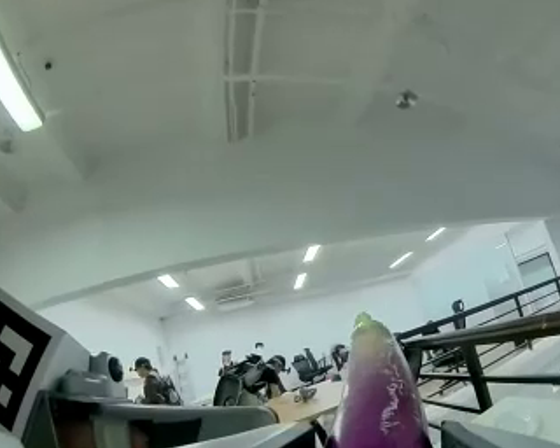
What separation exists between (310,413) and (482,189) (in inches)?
149.55

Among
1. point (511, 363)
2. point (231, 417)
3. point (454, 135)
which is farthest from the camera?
point (454, 135)

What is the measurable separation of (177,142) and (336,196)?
182.7 centimetres

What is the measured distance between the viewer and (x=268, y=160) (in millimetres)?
3073

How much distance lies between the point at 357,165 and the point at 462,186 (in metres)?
1.60

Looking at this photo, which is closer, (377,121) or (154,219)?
(154,219)

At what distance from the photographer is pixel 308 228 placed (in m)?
2.82

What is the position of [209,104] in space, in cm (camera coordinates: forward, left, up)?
(270.8, 71.6, 115.3)

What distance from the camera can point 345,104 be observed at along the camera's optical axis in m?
2.93

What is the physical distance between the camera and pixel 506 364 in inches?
87.07

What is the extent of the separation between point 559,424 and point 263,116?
10.715ft

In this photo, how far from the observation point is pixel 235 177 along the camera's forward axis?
298.9 cm

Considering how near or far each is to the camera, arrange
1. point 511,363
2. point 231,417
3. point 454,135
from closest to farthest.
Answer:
point 231,417 < point 511,363 < point 454,135

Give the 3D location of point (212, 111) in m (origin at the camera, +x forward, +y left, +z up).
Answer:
(2.781, 0.694, 1.110)

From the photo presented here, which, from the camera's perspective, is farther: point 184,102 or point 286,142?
point 286,142

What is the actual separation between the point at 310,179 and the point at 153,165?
1686 millimetres

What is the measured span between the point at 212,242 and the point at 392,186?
2.12 metres

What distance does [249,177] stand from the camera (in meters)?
3.00

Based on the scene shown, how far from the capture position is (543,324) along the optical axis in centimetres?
50.1

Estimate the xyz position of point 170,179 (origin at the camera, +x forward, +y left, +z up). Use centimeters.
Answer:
(295.2, 113.9, 48.1)

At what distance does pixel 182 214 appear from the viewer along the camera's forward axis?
2.81m

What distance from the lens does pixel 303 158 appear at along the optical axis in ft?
10.19

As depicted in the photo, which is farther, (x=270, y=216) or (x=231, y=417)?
(x=270, y=216)
